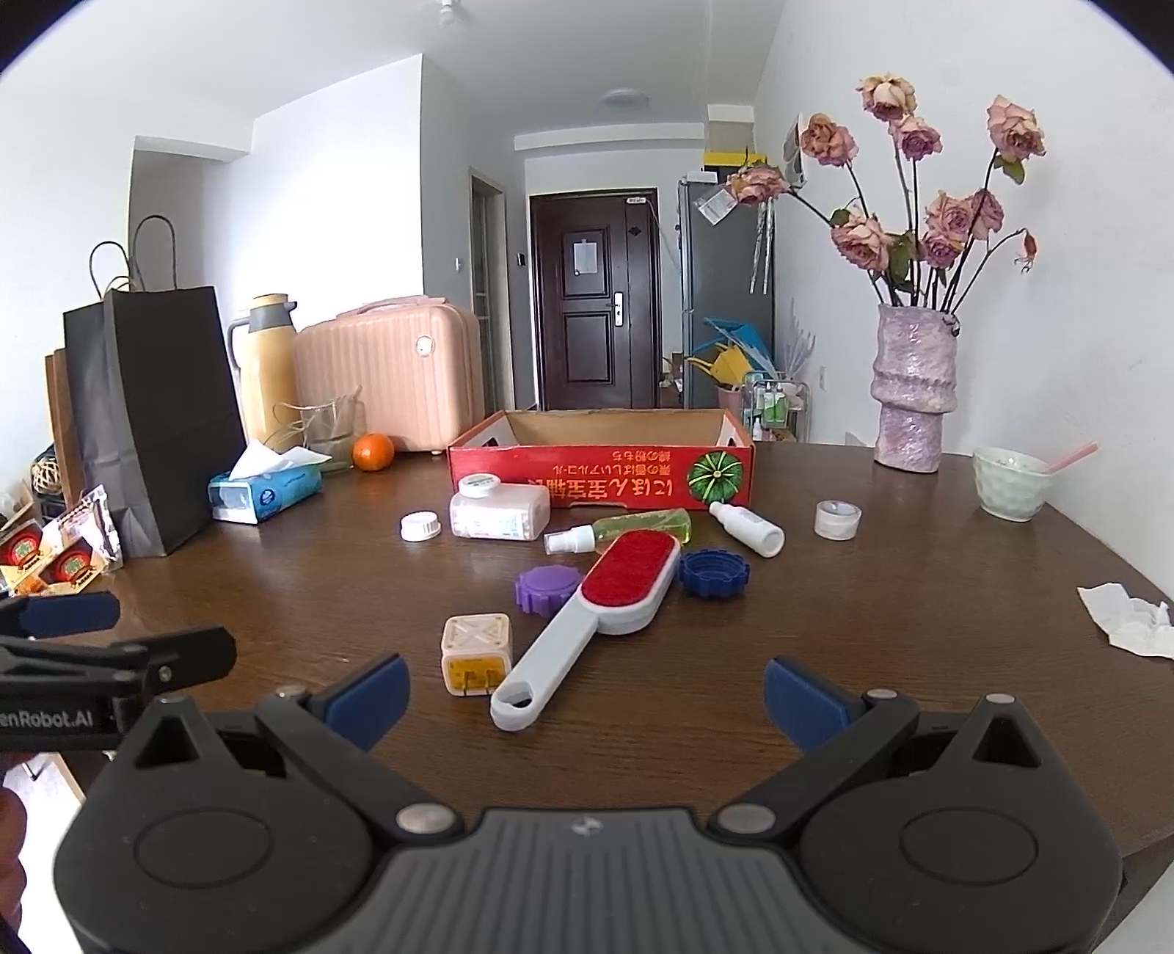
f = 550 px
Prompt: Which vertical line of a 3x3 composition grid lies farther from the flower vase: left or right?
Response: left

Prompt: Is it correct to say that the purple cap near (547, 588) sits farther from the camera than the flower vase?
Response: no

Prompt: Going straight to the white jar from the flower vase, does the wrist move toward the image's right or left side?
Response: left

Prompt: A person stands across from the camera looking straight at it. To that person, is the white lid on the right or left side of the green spray bottle near (619, 525)?
Response: right

Prompt: If this scene were split into depth-ordered layers for compositing, would the layer for the flower vase sit below the layer for the cream plug cube near (475, 650)?
Response: yes

Prompt: If you packed items into a bag while scanning the picture left to right, would the white bottle near (747, 527) go in after the white lid?
Response: yes

